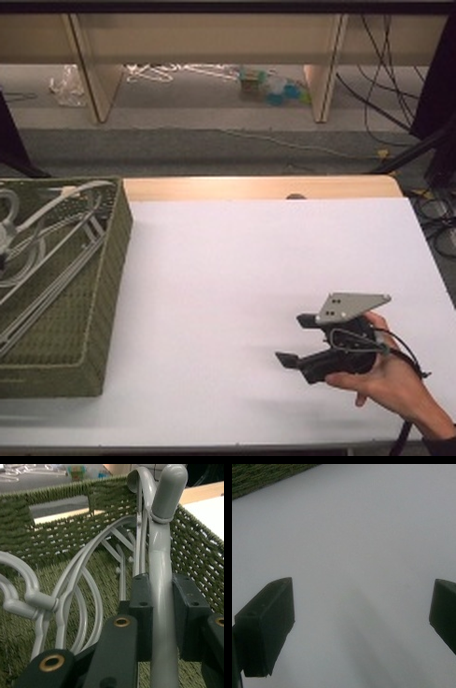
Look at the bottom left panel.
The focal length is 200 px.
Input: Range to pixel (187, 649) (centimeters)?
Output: From the viewpoint of this photo, pixel (187, 649) is 7.6 centimeters away.
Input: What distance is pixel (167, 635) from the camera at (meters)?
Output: From the lens, pixel (167, 635) is about 0.086 meters away.
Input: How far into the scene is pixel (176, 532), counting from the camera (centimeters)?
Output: The depth of pixel (176, 532) is 27.2 centimeters.
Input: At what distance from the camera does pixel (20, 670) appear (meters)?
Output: The z-distance from the camera to pixel (20, 670) is 0.241 meters.
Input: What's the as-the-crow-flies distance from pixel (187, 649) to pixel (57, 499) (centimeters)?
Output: Straight-line distance, pixel (187, 649) to pixel (57, 499): 26.4 centimeters.
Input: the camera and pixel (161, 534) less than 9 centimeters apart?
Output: no
